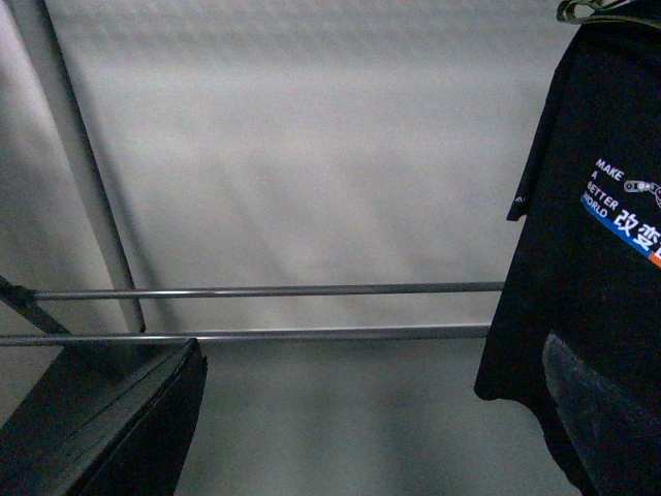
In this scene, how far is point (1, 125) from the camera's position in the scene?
113.7 cm

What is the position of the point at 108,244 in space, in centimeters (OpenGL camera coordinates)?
(-74.9, 3.0, -138.0)

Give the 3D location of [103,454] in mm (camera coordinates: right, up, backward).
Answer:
(-35, -31, -63)

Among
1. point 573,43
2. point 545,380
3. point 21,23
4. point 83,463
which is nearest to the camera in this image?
point 83,463

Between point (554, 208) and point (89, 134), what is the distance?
1.253 meters

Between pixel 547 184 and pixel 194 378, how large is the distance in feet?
2.340

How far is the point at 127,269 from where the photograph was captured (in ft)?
4.831

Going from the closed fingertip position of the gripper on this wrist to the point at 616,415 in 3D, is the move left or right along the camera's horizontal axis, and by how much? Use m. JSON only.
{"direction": "right", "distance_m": 0.044}

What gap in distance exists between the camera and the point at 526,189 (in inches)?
27.53

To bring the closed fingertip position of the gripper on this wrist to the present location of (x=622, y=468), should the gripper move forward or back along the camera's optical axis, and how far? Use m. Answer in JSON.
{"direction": "back", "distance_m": 0.027}

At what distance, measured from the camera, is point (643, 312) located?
0.569m

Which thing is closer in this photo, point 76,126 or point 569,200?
point 569,200

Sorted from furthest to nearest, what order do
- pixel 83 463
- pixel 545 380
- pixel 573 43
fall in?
pixel 573 43, pixel 545 380, pixel 83 463

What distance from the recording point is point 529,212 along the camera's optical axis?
2.329 ft

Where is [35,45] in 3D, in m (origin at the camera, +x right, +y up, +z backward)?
(-0.773, 0.542, -1.067)

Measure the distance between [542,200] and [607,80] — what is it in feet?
0.648

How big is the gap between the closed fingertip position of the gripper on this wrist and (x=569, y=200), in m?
0.687

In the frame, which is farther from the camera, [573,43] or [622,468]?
[573,43]

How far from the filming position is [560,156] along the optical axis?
2.122ft

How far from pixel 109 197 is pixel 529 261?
4.058 feet

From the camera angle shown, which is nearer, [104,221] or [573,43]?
[573,43]

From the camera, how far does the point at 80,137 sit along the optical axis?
122.3 centimetres

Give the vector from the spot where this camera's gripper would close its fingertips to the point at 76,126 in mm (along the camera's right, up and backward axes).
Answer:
(-760, 398, -1107)

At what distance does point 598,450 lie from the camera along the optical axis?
0.258ft

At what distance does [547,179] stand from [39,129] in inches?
50.67

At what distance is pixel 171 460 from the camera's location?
0.083m

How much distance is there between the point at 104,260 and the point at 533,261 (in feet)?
4.238
